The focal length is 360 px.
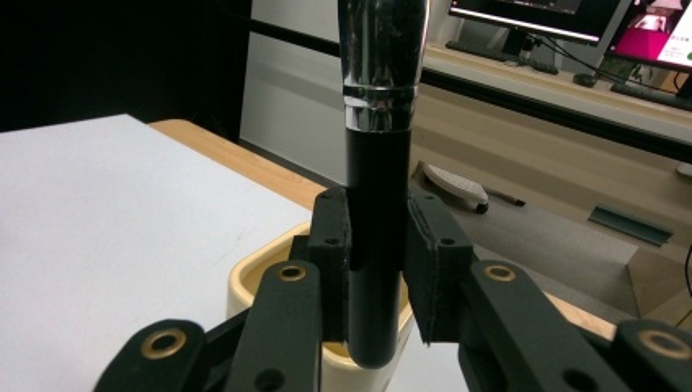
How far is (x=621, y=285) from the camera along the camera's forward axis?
1.455 metres

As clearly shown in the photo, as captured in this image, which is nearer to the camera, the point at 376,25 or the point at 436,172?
the point at 376,25

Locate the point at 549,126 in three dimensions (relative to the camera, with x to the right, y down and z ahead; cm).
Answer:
(66.3, -22.8, 113.9)

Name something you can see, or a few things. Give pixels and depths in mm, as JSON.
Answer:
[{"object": "monitor screens", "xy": [572, 17], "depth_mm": 1302}]

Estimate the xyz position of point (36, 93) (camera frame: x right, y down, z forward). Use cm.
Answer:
(-84.0, -28.1, 95.9)

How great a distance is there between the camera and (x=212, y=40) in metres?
1.354

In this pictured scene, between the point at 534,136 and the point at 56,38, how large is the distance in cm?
144.9

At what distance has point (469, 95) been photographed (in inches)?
37.92

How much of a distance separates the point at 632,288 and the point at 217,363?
186.9cm

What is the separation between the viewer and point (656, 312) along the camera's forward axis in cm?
123.2

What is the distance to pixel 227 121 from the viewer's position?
1.596 meters

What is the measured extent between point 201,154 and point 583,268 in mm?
1615

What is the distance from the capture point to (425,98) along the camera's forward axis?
4.389 feet

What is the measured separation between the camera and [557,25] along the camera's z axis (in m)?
1.338

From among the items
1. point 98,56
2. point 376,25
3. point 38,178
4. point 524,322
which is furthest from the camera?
point 98,56

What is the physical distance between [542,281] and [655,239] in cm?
39.7

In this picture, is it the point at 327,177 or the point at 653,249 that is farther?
the point at 327,177

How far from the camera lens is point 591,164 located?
43.70 inches
